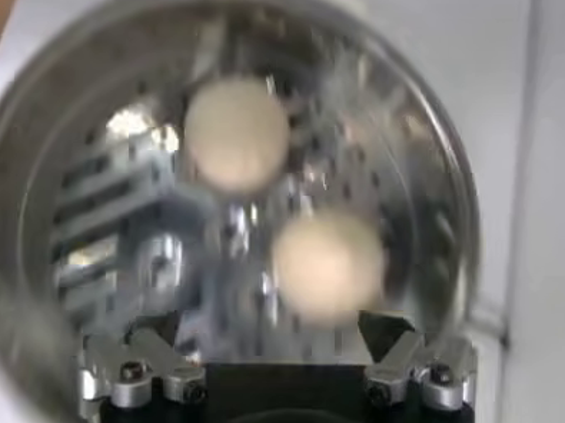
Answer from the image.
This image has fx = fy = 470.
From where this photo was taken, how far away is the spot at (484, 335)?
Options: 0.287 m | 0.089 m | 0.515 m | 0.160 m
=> 0.515 m
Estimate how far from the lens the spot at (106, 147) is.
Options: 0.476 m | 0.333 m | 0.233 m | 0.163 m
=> 0.333 m
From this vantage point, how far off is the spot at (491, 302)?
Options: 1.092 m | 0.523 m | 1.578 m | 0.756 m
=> 0.523 m
